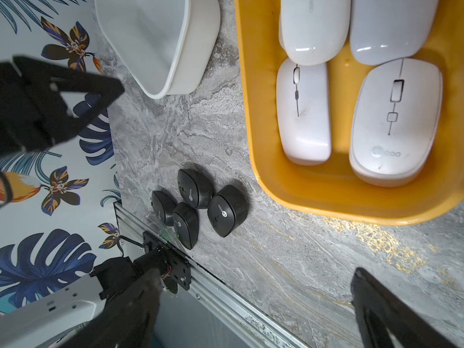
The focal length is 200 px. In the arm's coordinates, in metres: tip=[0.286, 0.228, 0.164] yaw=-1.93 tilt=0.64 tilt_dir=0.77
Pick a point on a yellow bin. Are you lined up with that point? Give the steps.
Yellow bin: pixel (322, 189)
Where the gripper would land if lowered vertically: (319, 213)
Gap right in the picture ≈ -0.008 m
Gap up in the picture ≈ 0.010 m
Picture right, in the arm's axes = (cos(yaw), sin(yaw)) = (cos(-1.93), sin(-1.93)) = (-0.352, -0.936)
Picture up, in the arm's axes = (-sin(yaw), cos(yaw)) = (0.936, -0.352)
Move = gap right · picture right + gap up · picture up = -0.008 · (-0.352, -0.936) + 0.010 · (0.936, -0.352) = (0.012, 0.004) m
New position = tip + move = (0.286, 0.228) + (0.012, 0.004) = (0.298, 0.232) m
Length of the move = √(0.012² + 0.004²) = 0.013 m
Lined up (within 0.02 m)? 0.013 < 0.02, so yes
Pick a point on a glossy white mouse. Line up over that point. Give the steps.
Glossy white mouse: pixel (390, 21)
Where the gripper would land if lowered vertically: (319, 213)
Gap right in the picture ≈ 0.034 m
Gap up in the picture ≈ 0.143 m
Picture right, in the arm's axes = (cos(yaw), sin(yaw)) = (cos(-1.93), sin(-1.93)) = (-0.352, -0.936)
Picture up, in the arm's axes = (-sin(yaw), cos(yaw)) = (0.936, -0.352)
Move = gap right · picture right + gap up · picture up = 0.034 · (-0.352, -0.936) + 0.143 · (0.936, -0.352) = (0.122, -0.082) m
New position = tip + move = (0.286, 0.228) + (0.122, -0.082) = (0.408, 0.146) m
Length of the move = √(0.122² + (-0.082)²) = 0.147 m
Lined up before the move (within 0.02 m)? 0.147 ≥ 0.02, so no
